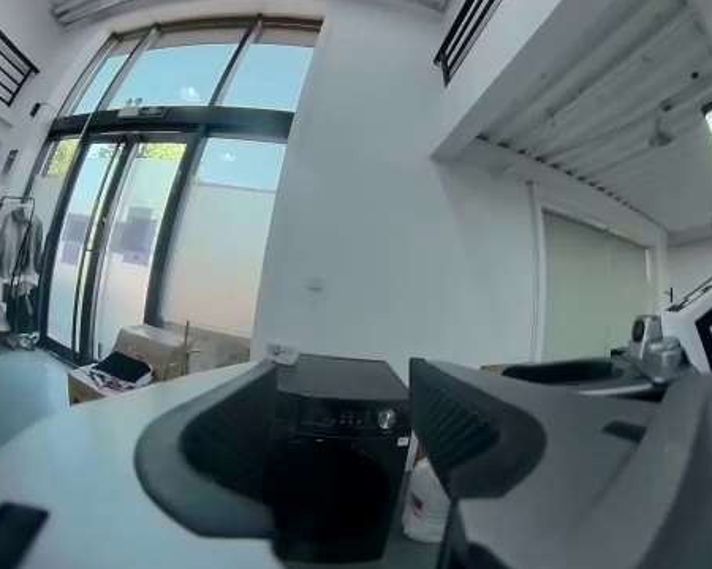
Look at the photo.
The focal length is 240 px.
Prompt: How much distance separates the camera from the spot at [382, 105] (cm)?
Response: 170.7 cm

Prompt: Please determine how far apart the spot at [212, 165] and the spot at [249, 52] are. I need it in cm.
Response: 157.6 cm

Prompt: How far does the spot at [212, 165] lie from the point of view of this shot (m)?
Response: 1.759 m

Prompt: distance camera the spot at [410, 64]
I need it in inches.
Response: 70.5 in

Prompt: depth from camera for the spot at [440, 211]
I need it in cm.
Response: 176.3 cm

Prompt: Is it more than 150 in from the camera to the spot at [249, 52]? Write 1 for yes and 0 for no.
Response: 0

